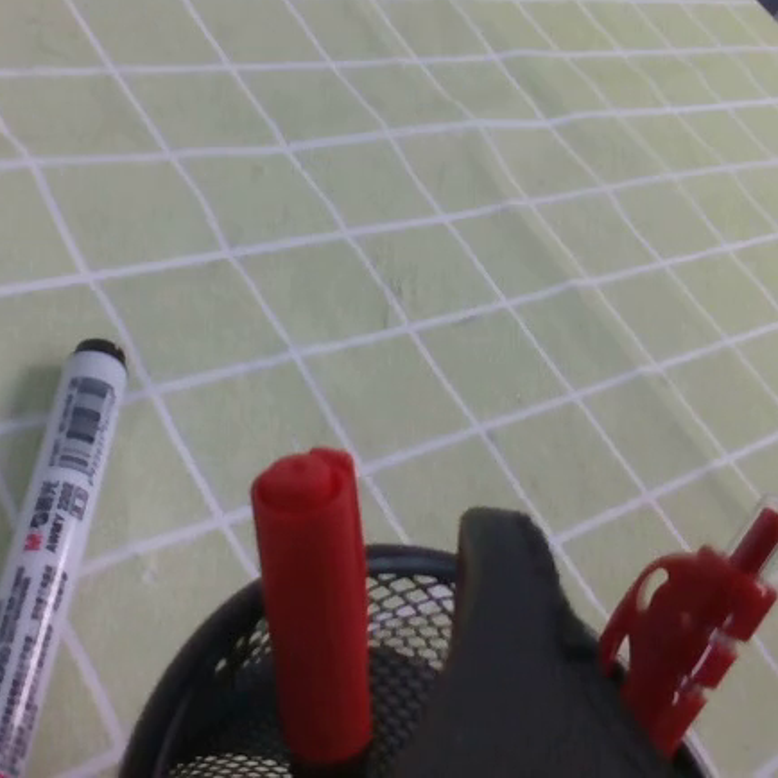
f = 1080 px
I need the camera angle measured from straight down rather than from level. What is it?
around 48°

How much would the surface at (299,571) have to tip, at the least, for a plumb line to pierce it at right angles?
around 70°

